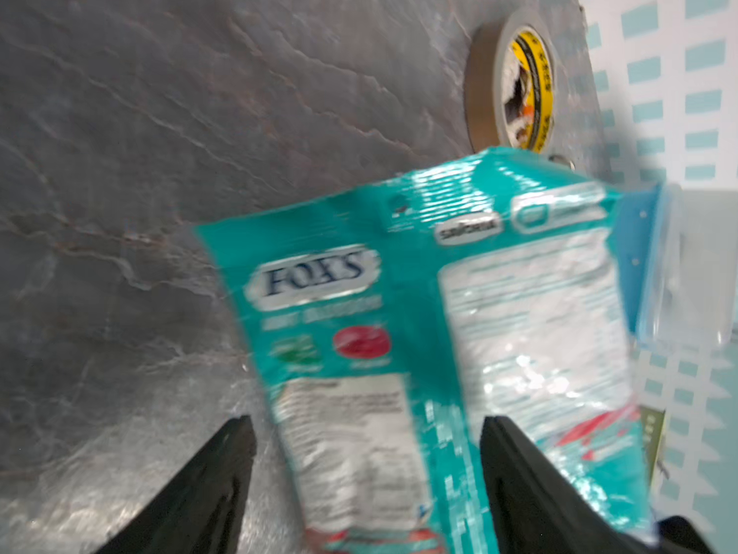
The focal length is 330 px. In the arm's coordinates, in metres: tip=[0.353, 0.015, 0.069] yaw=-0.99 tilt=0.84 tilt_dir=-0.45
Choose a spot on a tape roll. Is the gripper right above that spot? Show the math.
Tape roll: at (509, 70)
Spot straight below the gripper: (277, 382)
Offset right in the image ~ 0.166 m
Offset up in the image ~ 0.152 m
Image right, in the arm's axes = (cos(yaw), sin(yaw)) = (cos(-0.99), sin(-0.99)) = (0.549, -0.836)
Image up, in the arm's axes = (-sin(yaw), cos(yaw)) = (0.836, 0.549)
Move = offset right * image right + offset up * image up = 0.166 * (0.549, -0.836) + 0.152 * (0.836, 0.549) = (0.218, -0.055) m
New position = tip + move = (0.353, 0.015) + (0.218, -0.055) = (0.571, -0.040) m
Length of the move = sqrt(0.218**2 + (-0.055)**2) = 0.225 m
Lined up (within 0.02 m)? 0.225 >= 0.02, so no
